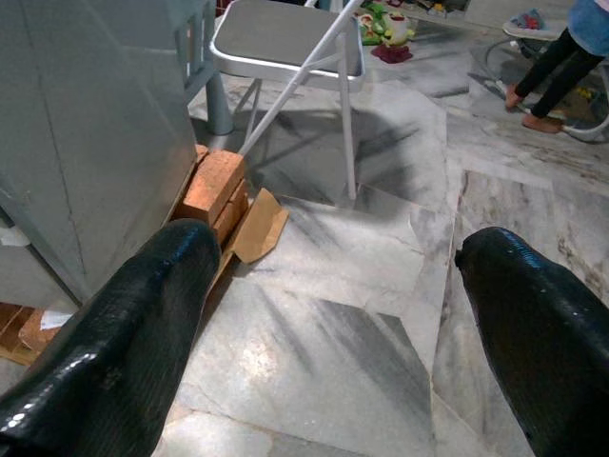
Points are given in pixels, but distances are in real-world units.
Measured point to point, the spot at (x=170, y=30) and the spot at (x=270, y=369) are 71.3 cm apart.
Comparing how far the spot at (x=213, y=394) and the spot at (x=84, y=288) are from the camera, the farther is the spot at (x=213, y=394).
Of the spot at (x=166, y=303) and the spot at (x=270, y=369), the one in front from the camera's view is the spot at (x=166, y=303).
